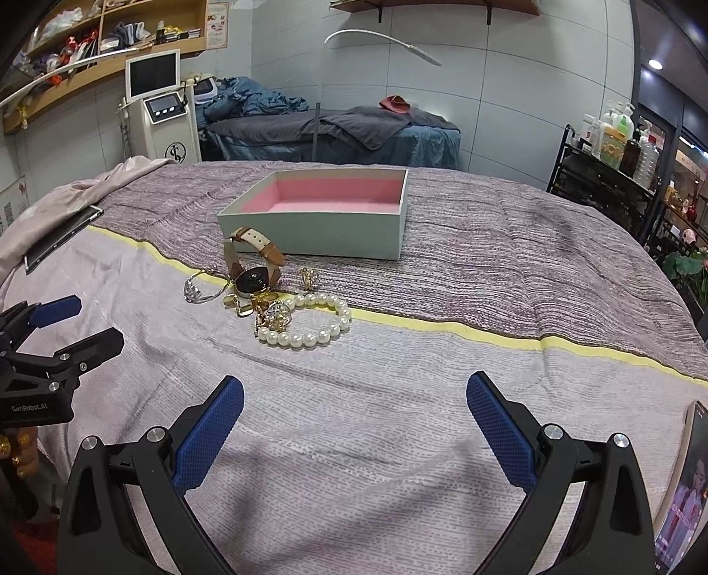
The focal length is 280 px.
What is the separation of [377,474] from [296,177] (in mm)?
383

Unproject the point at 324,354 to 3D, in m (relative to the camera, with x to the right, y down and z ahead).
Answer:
(-0.020, 0.045, 0.181)

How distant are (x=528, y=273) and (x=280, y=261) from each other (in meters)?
0.237

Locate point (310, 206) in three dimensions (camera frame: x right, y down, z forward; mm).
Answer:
(-62, -115, 381)

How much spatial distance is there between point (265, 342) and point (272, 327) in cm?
1.3

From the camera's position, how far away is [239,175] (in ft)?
1.692

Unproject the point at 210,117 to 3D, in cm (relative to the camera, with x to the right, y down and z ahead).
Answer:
(-102.0, -121.9, 151.6)

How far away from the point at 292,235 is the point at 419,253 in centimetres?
12.9

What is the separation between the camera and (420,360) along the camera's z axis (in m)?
0.172

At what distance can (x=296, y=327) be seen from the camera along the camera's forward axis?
0.673 ft

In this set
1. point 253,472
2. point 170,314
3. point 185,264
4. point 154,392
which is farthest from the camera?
point 185,264

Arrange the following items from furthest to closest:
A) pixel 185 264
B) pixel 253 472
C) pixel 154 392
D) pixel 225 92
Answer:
pixel 225 92, pixel 185 264, pixel 154 392, pixel 253 472

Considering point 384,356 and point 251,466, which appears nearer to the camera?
point 251,466

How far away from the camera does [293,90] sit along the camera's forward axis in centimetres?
186.5

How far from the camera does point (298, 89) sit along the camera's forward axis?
1.825 meters

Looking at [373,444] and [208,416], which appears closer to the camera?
[208,416]

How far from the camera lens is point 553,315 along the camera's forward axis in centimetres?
18.5

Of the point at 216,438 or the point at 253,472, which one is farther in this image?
the point at 253,472

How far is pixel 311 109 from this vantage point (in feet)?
5.681

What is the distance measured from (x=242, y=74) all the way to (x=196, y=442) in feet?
10.448

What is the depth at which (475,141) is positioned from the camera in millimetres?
1199

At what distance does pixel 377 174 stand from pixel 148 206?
0.428 meters

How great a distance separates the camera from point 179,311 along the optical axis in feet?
0.728
